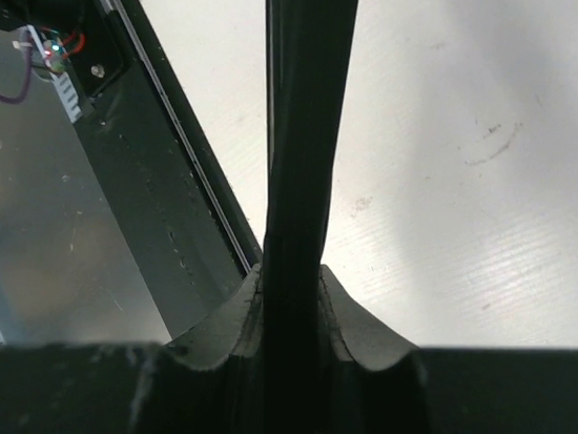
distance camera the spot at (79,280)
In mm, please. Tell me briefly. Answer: Its depth is about 535 mm.
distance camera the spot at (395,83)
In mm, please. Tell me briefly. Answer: Its depth is about 332 mm.
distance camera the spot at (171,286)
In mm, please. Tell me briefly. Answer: Its depth is about 467 mm.
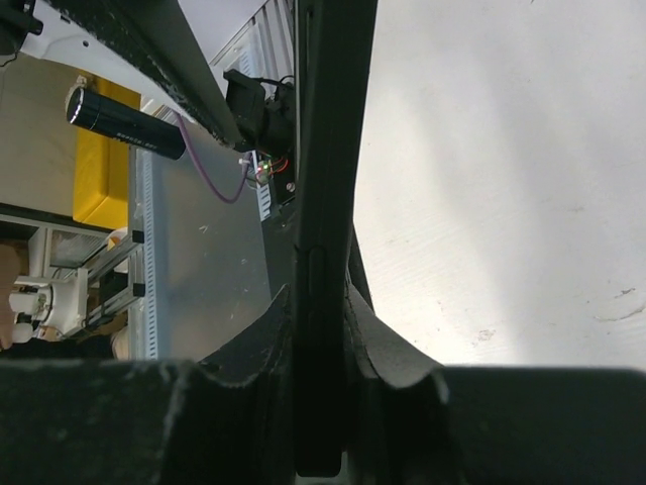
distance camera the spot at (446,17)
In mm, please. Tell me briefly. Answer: Its depth is about 460 mm.
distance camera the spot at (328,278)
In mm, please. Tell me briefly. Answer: Its depth is about 88 mm.
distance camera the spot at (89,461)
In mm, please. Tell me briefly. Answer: Its depth is about 29 mm.
